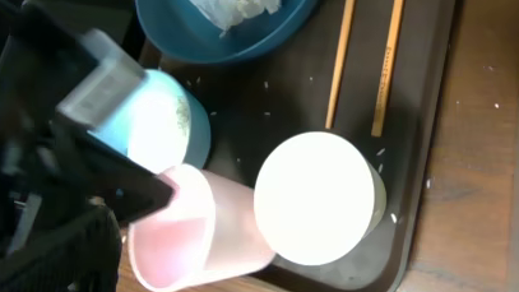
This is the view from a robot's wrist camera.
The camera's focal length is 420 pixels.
Suppose the picture is rotated 270 degrees counterclockwise. Is the pale pinkish cup then in the bottom or top half?
=> Top.
If the image centre were the origin and the x-axis pointed left, would the pale pinkish cup's x value be negative or positive?
=> Positive.
